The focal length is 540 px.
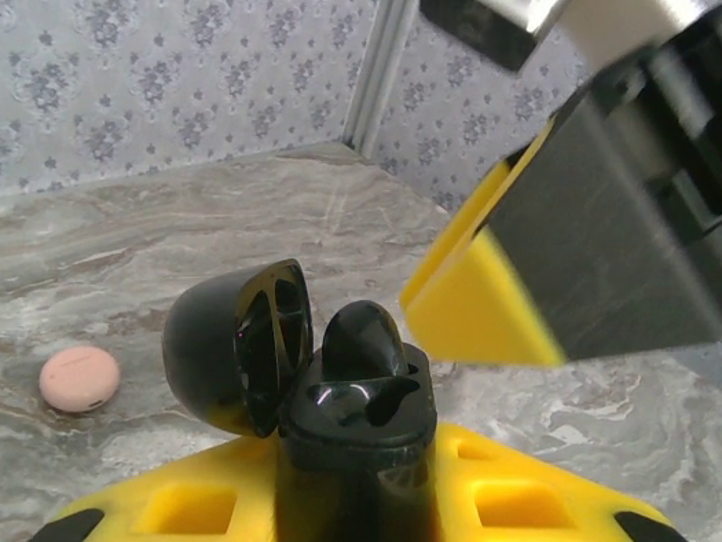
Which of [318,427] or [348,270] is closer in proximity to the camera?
[318,427]

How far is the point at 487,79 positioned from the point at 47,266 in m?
0.601

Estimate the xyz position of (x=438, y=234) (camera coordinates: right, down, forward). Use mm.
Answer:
(100, -48, 703)

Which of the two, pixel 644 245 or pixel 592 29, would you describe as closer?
pixel 644 245

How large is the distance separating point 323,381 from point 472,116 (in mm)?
765

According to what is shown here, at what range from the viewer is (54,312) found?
1.380 feet

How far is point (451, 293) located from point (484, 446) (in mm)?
52

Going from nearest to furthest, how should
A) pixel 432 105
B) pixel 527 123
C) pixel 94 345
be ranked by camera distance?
pixel 94 345 < pixel 527 123 < pixel 432 105

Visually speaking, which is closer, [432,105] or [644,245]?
[644,245]

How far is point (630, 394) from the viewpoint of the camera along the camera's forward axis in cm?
54.6

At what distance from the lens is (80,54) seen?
1.695ft

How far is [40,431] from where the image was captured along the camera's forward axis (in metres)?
0.342

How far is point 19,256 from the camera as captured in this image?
0.458m

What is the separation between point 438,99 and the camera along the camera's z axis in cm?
81.2

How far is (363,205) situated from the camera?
705mm

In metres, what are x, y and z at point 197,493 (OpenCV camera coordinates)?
(-0.021, 0.028, 0.068)

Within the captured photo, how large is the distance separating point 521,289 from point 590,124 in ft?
0.125

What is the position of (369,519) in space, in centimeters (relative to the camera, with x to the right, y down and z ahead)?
(0.1, 2.9, 6.3)

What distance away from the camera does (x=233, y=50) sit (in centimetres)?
64.7

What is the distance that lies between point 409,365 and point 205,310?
0.037m

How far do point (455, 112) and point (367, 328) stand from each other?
766 mm

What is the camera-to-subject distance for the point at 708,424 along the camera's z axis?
0.544 meters

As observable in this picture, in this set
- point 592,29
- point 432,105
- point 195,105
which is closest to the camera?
point 592,29
